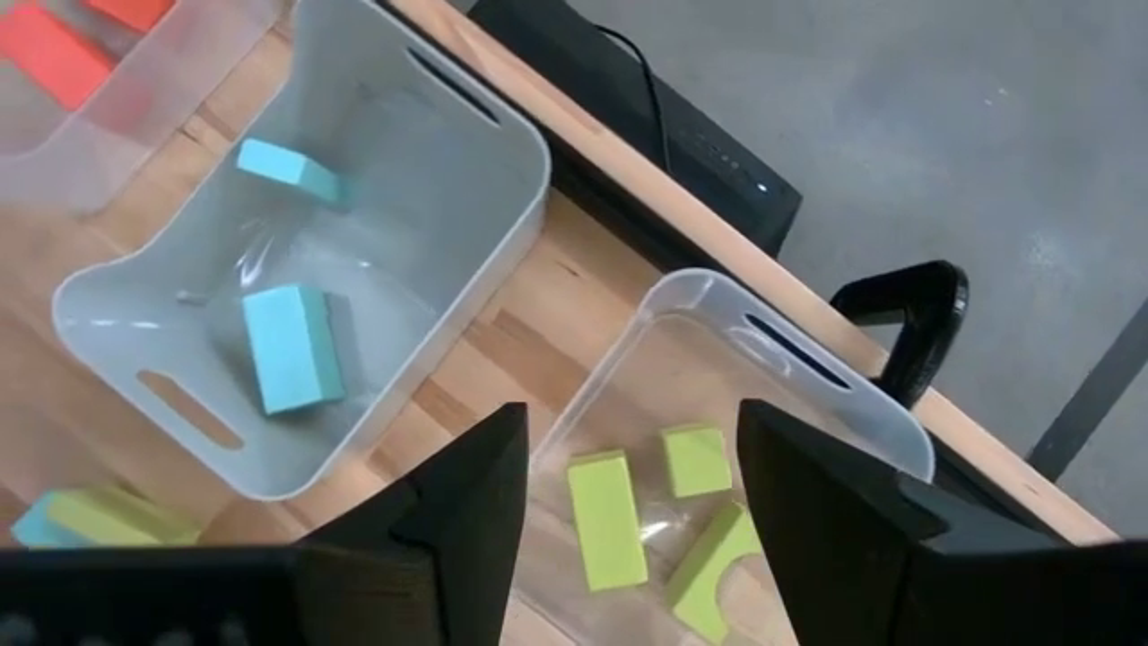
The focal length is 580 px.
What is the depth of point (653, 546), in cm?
31.6
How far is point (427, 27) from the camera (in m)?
0.330
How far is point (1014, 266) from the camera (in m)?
1.209
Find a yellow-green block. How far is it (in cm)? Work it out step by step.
Location: (596, 474)
Edges: (594, 454), (618, 585)
Span in the image = sqrt((618 - 594)^2 + (585 - 454)^2) = 133 px
Physical span: about 6.3 cm
Distance = focal length * physical span / span in the image = 580 * 6.3 / 133 = 27.5 cm
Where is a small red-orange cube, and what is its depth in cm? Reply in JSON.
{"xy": [49, 51], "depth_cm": 30.2}
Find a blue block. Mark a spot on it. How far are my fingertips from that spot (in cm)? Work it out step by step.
Where the fingertips would meet: at (641, 424), depth: about 10.9 cm
Blue block: at (284, 311), depth: about 29.0 cm
Forward = object depth - fingertip depth = 29.0 - 10.9 = 18.1 cm
Right of the fingertips: about -16.1 cm
Down from the fingertips: about -2.5 cm
Straight-line distance = sqrt(forward^2 + right^2 + down^2) = sqrt(18.1^2 + (-16.1)^2 + (-2.5)^2) = 24.4 cm
